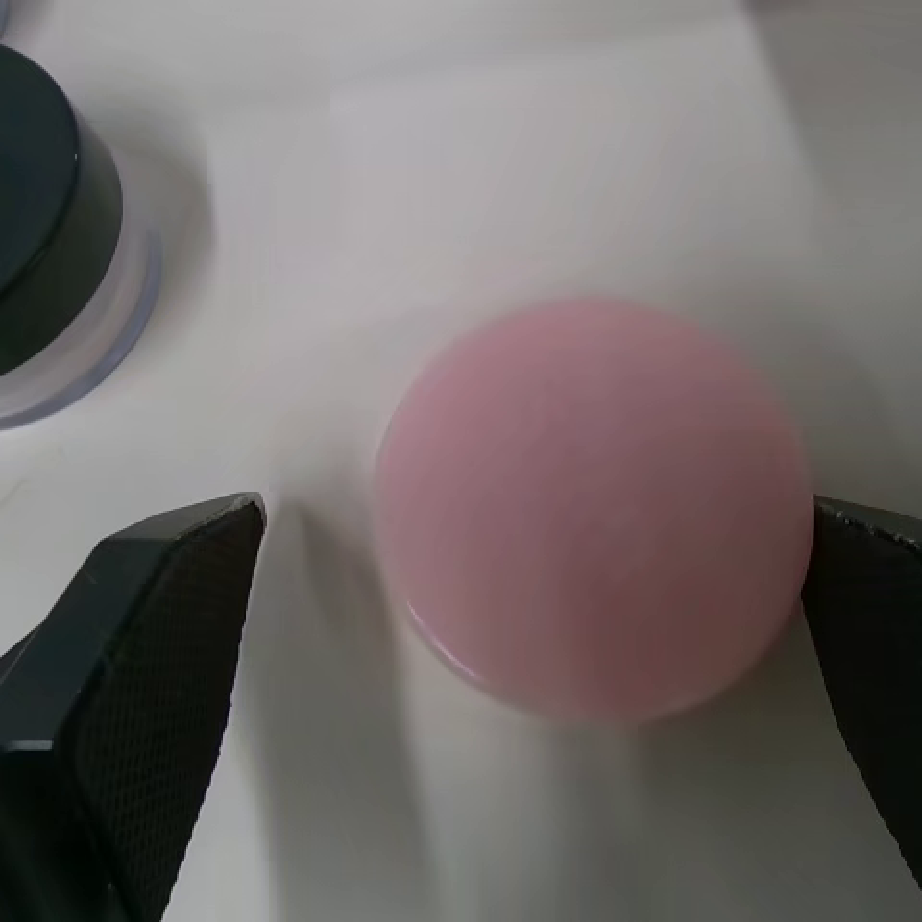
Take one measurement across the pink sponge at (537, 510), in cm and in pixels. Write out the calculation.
Actual span ≈ 5.1 cm
Opposite edges: (377, 510), (811, 510)
Apparent span = 811 - 377 = 434 px
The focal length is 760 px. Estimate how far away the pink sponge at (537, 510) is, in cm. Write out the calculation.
Distance = focal length × actual span / apparent span = 760 × 5.1 / 434 = 8.9 cm
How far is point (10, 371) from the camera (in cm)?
10.9
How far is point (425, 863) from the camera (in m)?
0.104
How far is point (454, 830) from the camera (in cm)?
10.5
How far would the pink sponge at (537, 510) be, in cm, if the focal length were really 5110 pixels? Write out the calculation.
Distance = focal length × actual span / apparent span = 5110 × 5.1 / 434 = 60.0 cm
